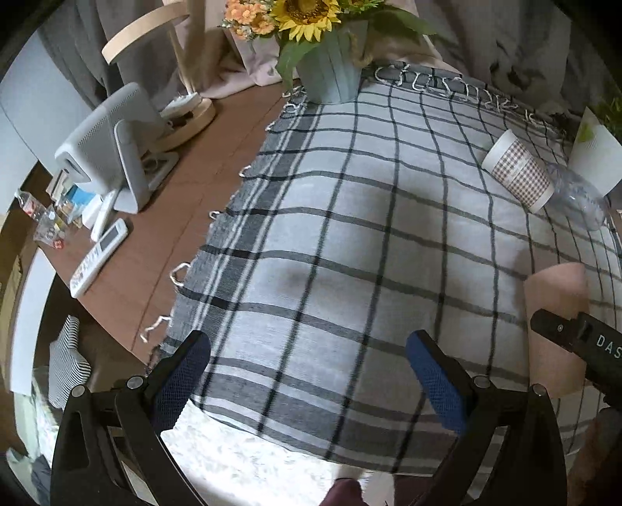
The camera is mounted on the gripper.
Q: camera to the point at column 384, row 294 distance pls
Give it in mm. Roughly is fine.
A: 195
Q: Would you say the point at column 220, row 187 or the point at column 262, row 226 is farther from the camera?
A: point at column 220, row 187
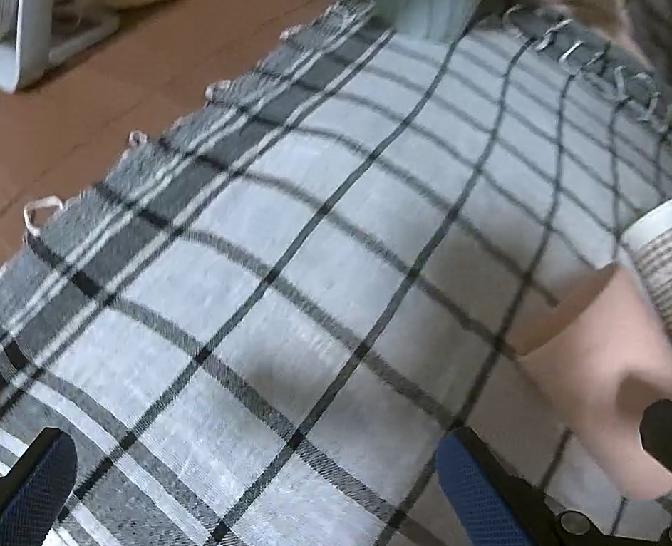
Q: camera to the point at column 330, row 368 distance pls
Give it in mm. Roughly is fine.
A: 202
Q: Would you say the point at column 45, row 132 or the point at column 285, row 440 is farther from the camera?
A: point at column 45, row 132
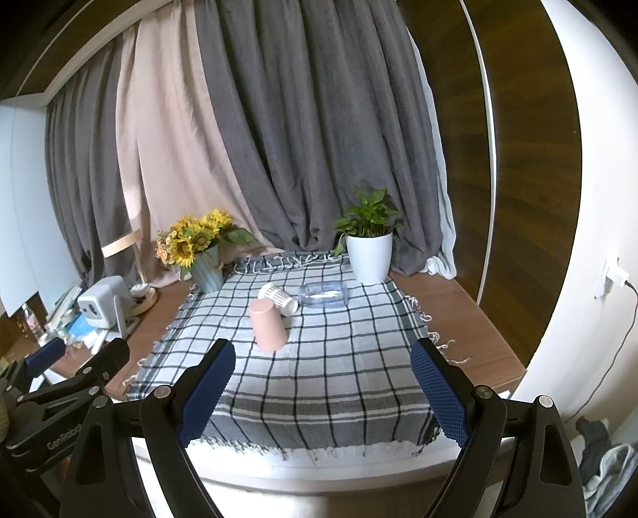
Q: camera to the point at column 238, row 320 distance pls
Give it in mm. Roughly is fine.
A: 643
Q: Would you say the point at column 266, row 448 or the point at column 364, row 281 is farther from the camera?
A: point at column 364, row 281
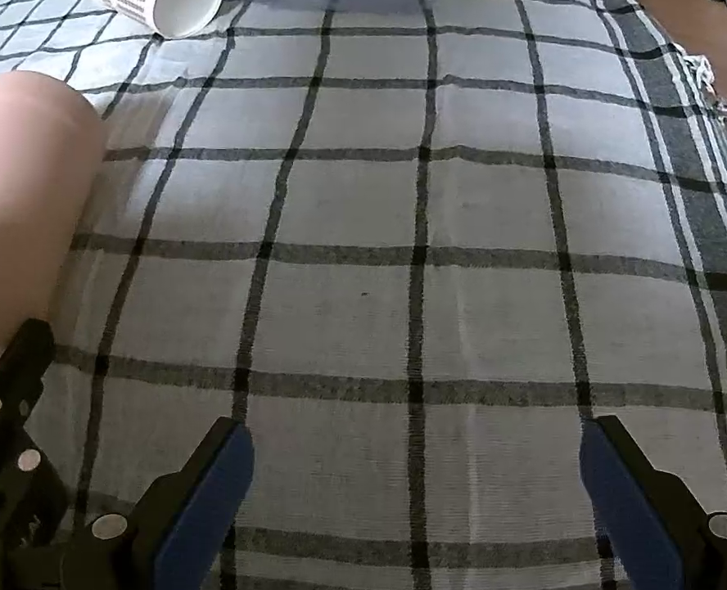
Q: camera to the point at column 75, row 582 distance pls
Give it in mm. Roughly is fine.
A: 58
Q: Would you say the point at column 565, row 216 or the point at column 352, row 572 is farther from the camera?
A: point at column 565, row 216
